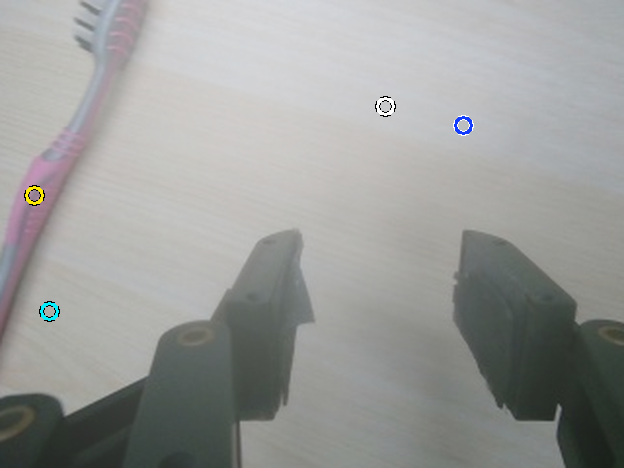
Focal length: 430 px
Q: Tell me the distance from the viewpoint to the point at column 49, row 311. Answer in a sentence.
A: The depth of the point at column 49, row 311 is 18.0 centimeters.
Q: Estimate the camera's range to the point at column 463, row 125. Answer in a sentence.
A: In camera coordinates, the point at column 463, row 125 has a depth of 12.7 centimeters.
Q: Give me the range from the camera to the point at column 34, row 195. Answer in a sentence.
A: From where the picture was taken, the point at column 34, row 195 is about 16.1 centimeters away.
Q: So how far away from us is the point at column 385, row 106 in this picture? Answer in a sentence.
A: The camera's distance to the point at column 385, row 106 comes out to 13.3 centimeters.
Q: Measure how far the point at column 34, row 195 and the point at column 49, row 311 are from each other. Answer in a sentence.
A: From the point at column 34, row 195 to the point at column 49, row 311 it is 4.9 centimeters.
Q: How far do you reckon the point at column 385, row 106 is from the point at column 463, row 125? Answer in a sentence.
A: From the point at column 385, row 106 to the point at column 463, row 125 it is 2.5 centimeters.
